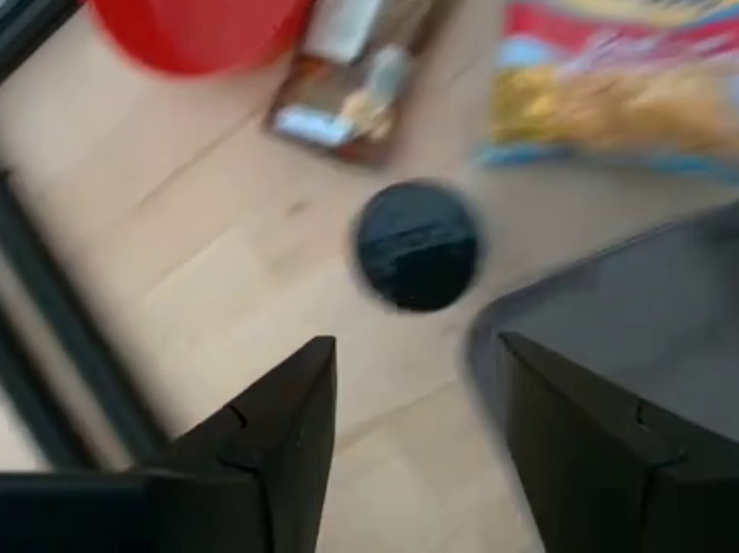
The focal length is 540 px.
Question: From the fingertips, how would one move along the gripper's axes to arrive at the bag at <659, 51>?
Answer: right by 98 mm; up by 59 mm; forward by 114 mm

